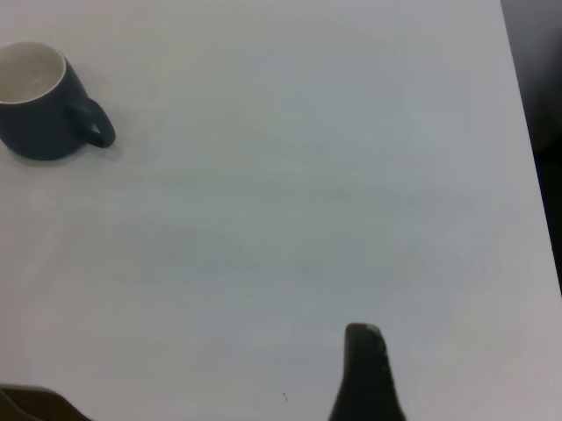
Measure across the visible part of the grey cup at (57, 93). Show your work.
Real span: about 11.1 cm
Endpoints: (57, 51), (57, 159)
Span in the image = 159 - 51 = 108 px
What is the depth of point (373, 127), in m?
0.586
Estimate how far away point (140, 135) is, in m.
0.576
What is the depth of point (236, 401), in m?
0.447
